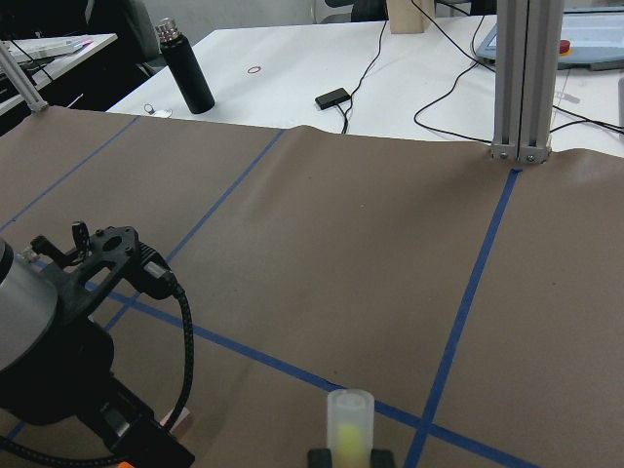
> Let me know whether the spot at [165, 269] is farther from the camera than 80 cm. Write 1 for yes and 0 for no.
0
